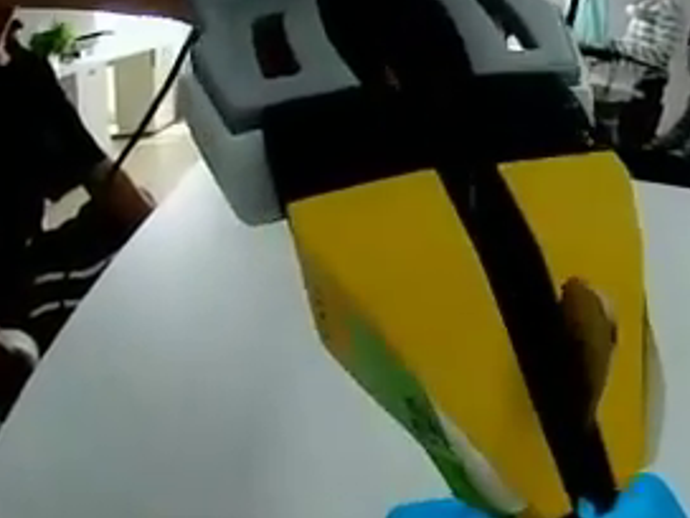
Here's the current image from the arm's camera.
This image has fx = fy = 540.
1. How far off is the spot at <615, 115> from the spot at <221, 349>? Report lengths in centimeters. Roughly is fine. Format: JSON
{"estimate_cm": 229}
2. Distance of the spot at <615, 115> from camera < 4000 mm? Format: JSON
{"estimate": true}
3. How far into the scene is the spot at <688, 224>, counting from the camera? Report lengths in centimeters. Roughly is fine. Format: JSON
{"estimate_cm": 59}
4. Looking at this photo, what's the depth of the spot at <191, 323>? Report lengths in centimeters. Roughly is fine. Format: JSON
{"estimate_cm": 40}
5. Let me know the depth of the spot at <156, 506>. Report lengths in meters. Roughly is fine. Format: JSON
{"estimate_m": 0.25}
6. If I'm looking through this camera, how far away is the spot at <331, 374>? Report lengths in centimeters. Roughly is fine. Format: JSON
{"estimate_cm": 34}
